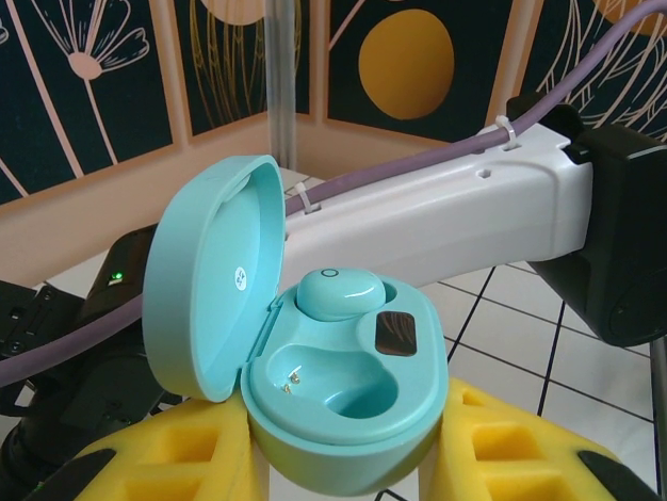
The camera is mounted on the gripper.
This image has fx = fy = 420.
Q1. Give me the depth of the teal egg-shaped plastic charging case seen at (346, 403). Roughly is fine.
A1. 3 in

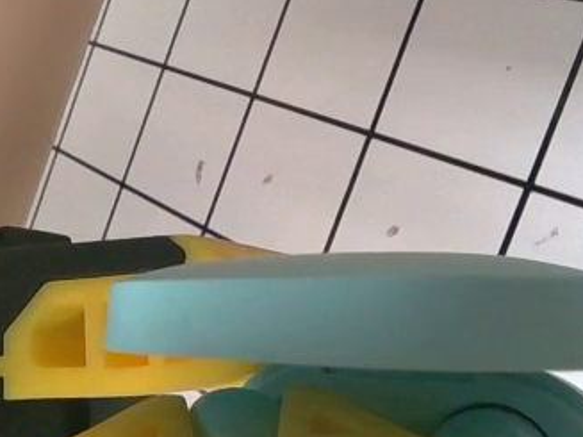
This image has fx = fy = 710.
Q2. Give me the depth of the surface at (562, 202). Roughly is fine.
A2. 14 in

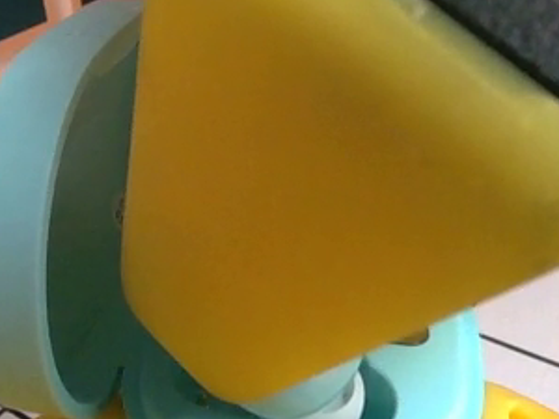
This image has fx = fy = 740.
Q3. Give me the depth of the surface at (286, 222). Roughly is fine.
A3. 2 in

